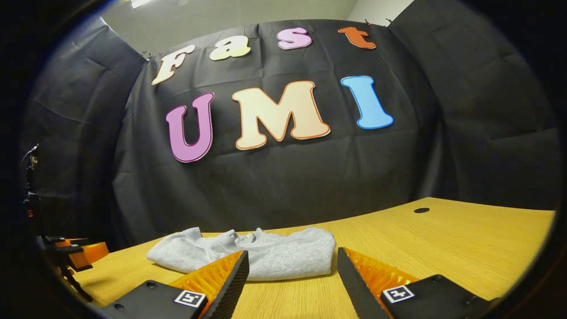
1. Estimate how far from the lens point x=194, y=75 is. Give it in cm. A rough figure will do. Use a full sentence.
Seen from the camera, point x=194, y=75 lies at a depth of 77 cm.
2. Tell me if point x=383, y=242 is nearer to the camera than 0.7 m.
Yes
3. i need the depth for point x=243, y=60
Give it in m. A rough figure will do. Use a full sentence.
Along the camera's viewing axis, point x=243, y=60 is 0.78 m out.
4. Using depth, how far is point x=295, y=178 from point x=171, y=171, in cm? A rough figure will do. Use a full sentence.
The distance separating point x=295, y=178 and point x=171, y=171 is roughly 56 cm.
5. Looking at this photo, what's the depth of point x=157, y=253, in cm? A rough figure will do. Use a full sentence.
The distance between the lens and point x=157, y=253 is 32 cm.
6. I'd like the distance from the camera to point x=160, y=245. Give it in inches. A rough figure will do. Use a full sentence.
The camera sees point x=160, y=245 at a depth of 14 in.
